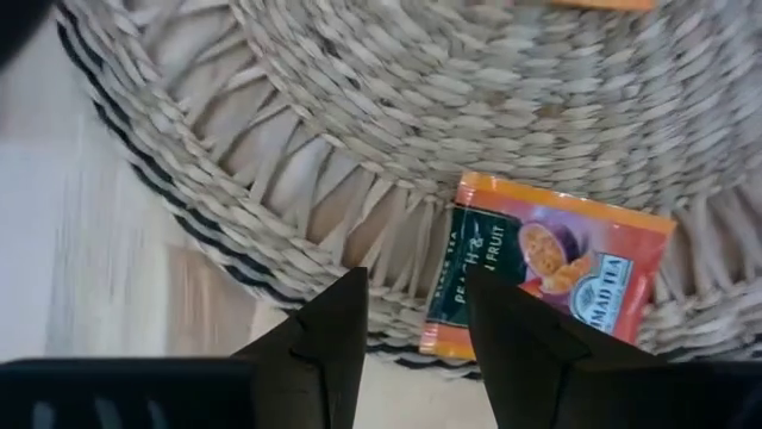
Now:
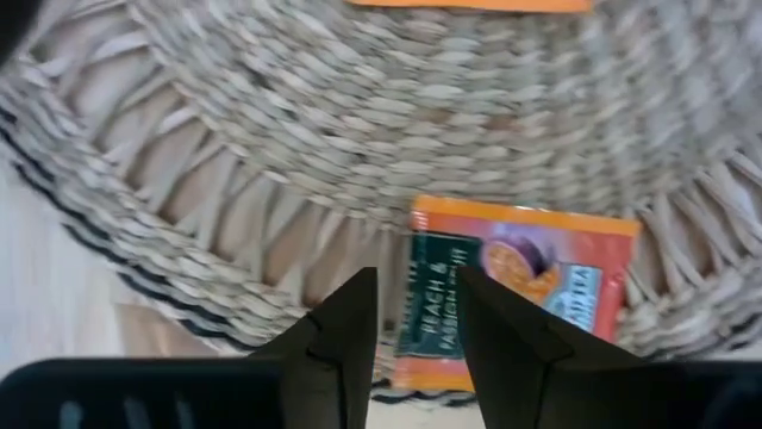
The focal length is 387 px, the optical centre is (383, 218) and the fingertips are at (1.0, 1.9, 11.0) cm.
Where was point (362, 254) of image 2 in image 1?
[404, 222]
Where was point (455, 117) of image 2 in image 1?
[509, 101]
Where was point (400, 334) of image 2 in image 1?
[432, 301]
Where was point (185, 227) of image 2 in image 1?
[241, 178]
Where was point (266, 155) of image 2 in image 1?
[326, 118]
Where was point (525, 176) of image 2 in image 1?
[569, 165]
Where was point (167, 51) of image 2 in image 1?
[246, 11]
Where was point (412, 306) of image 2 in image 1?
[446, 276]
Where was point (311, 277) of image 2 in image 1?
[353, 239]
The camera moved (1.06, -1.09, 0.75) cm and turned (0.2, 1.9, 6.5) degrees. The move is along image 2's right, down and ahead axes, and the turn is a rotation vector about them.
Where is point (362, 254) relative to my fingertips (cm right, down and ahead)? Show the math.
In image 1: (404, 222)
Lens distortion: small
Corrected for the turn = (404, 222) rotated by (-0.2, -1.9, -6.5) degrees = (392, 222)
Disparity in y = 222 - 254 = -32 px
Pixels from centre = 222 - 218 = 4 px
Depth = (focal length × move down - pixels from centre × move ahead) / disparity = (387 × (-1.09) - 4 × 0.75) / (-32) = (-421.83 - 3) / (-32) = -424.83 / (-32) = 13.3 cm
Right of the camera = (x - centre x) × depth / focal length = (362 - 383) × 13.3 / 387 = -0.7 cm
Down from the camera = (y - centre y) × depth / focal length = (254 - 218) × 13.3 / 387 = 1.2 cm
Offset = (right, down, depth) - fingertips = (-0.7, 1.2, 13.3) - (1.0, 1.9, 11.0) = (-1.7, -0.7, 2.3) cm
Between the fingers? no
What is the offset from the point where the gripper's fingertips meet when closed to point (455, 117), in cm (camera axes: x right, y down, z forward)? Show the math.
In image 1: (509, 101)
Lens distortion: small
Corrected for the turn = (509, 101) rotated by (-0.2, -1.9, -6.5) degrees = (481, 91)
Disparity in x = 481 - 455 = 26 px
Pixels from centre = 481 - 383 = 98 px
Depth = (focal length × move right - pixels from centre × move ahead) / disparity = (387 × 1.06 - 98 × 0.75) / 26 = (410.22 - 73.5) / 26 = 336.72 / 26 = 13.0 cm
Right of the camera = (x - centre x) × depth / focal length = (455 - 383) × 13.0 / 387 = 2.4 cm
Down from the camera = (y - centre y) × depth / focal length = (117 - 218) × 13.0 / 387 = -3.4 cm
Offset = (right, down, depth) - fingertips = (2.4, -3.4, 13.0) - (1.0, 1.9, 11.0) = (1.4, -5.3, 2.0) cm
Between the fingers? no
